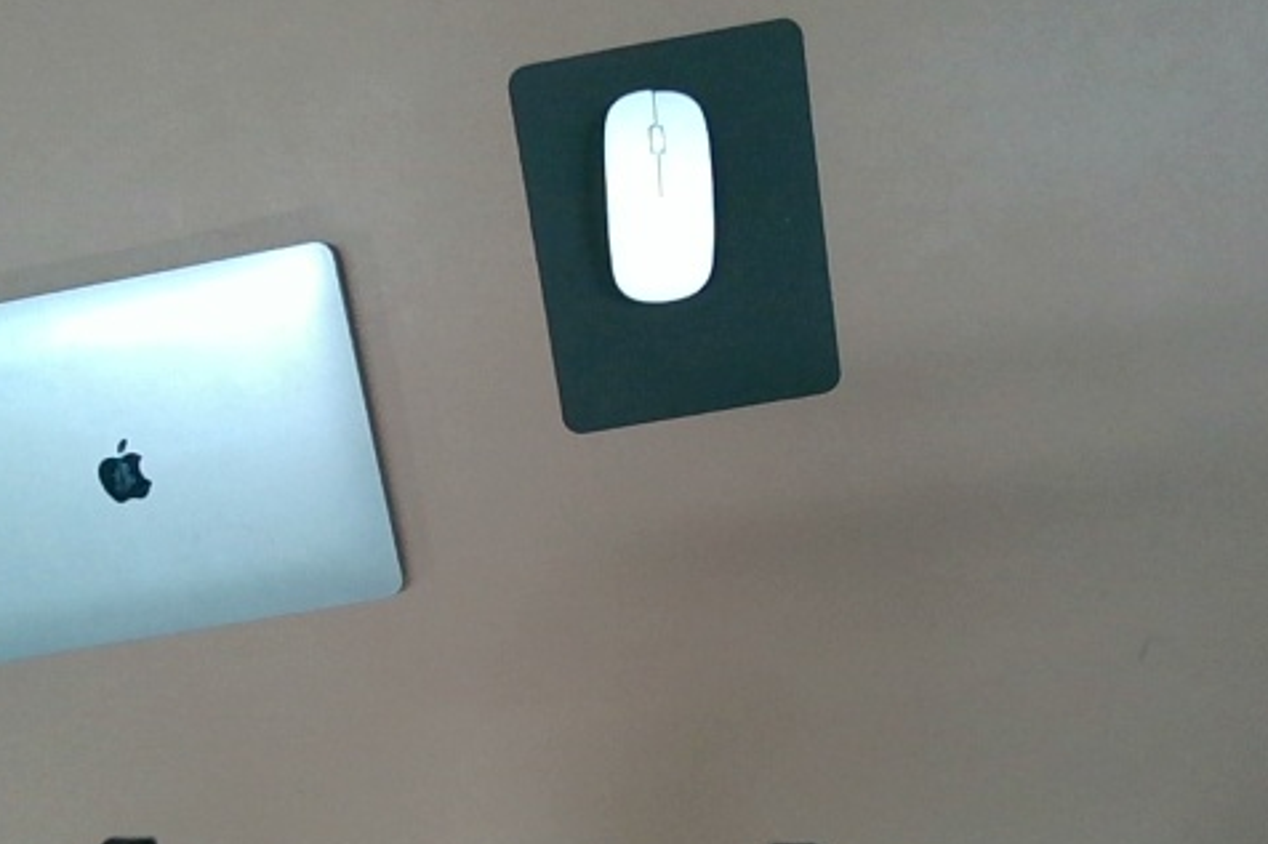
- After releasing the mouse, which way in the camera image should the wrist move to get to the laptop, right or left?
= left
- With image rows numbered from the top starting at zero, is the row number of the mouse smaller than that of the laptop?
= yes
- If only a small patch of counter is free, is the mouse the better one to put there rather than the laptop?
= yes
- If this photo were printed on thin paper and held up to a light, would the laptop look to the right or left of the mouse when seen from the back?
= right
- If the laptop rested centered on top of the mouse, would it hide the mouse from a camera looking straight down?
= yes
